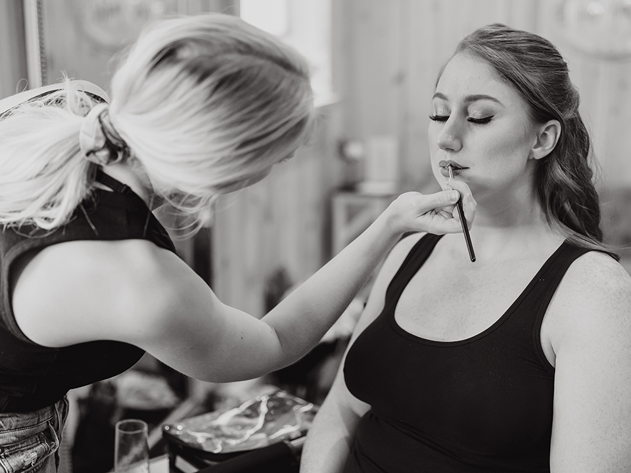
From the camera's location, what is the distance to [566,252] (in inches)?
45.4

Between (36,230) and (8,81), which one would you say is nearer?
(36,230)

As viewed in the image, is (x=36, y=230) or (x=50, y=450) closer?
(x=36, y=230)

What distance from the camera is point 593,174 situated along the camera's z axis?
53.7 inches

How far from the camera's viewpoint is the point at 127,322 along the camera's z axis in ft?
2.54

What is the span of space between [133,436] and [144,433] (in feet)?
0.07

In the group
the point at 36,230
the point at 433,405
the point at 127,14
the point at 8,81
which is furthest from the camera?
the point at 127,14

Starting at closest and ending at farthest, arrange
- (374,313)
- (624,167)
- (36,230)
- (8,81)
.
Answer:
(36,230) < (374,313) < (8,81) < (624,167)

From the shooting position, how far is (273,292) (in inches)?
134

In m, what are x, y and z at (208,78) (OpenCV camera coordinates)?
(-0.12, -0.18, 0.74)

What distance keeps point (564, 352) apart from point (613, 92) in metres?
3.39

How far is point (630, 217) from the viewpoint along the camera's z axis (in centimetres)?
388

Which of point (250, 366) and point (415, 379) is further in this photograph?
point (415, 379)

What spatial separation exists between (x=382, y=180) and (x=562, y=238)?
2.92 m

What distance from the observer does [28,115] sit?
0.87 meters

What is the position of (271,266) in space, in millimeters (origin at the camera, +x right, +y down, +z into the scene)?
(-234, 158, 3463)

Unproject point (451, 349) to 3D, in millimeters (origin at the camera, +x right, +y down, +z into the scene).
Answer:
(241, 201, 1156)

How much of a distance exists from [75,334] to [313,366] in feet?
7.35

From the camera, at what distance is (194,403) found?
2879mm

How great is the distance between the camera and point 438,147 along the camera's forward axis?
4.07 ft

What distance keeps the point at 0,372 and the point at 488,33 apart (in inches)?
39.8

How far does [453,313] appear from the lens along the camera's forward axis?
124 centimetres

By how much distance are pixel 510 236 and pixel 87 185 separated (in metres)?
0.81
